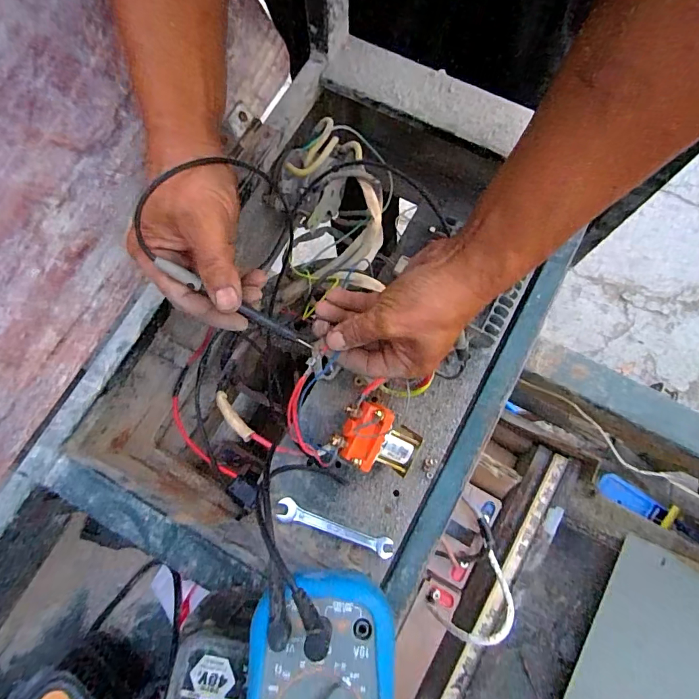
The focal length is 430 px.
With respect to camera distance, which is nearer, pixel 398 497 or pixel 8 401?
pixel 8 401

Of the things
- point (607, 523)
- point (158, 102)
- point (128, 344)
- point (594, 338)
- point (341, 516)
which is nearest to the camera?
point (158, 102)

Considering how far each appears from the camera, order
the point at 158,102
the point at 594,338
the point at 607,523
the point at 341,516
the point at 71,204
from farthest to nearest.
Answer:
the point at 594,338 → the point at 607,523 → the point at 341,516 → the point at 71,204 → the point at 158,102

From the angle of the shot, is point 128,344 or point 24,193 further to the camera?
point 128,344

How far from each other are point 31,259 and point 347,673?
1.059 ft

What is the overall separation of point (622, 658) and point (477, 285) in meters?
0.662

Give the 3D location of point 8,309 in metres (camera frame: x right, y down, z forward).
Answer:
(-0.236, -0.028, 0.295)

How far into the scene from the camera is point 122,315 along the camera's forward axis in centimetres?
34.4

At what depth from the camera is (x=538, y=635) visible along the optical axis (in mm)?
692

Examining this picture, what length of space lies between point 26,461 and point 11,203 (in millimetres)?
184

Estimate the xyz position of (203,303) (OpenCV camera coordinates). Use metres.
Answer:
(-0.103, -0.032, 0.298)

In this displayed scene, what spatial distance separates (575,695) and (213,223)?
797 mm

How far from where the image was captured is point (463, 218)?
456 mm

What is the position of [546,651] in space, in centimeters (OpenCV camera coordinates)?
(31.3, 47.9, 67.6)

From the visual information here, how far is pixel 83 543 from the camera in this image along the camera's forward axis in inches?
16.47

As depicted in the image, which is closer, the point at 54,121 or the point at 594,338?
the point at 54,121

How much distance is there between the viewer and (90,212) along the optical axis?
315mm

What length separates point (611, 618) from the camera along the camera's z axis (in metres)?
0.642

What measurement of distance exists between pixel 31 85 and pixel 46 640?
0.465 meters

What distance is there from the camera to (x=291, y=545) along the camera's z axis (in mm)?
417

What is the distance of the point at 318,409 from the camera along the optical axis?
0.454 meters

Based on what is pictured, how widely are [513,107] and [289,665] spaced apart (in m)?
0.442

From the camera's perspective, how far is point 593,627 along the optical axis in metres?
0.652
